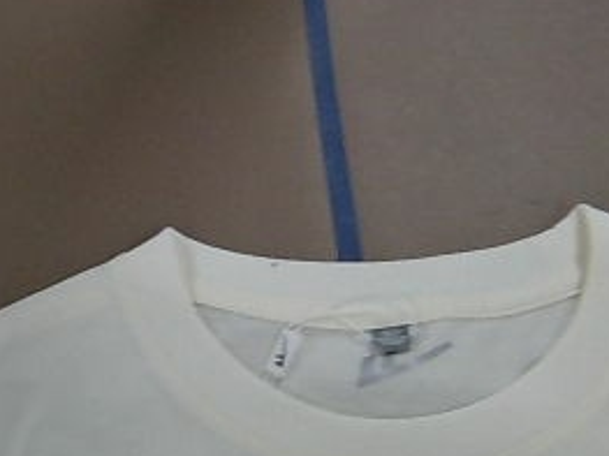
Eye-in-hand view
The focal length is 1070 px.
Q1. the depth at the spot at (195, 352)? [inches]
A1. Around 16.2in

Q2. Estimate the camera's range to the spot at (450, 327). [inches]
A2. Around 16.7in

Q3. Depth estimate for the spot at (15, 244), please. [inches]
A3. Around 16.9in

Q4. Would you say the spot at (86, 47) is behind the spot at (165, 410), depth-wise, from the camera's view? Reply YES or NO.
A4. YES

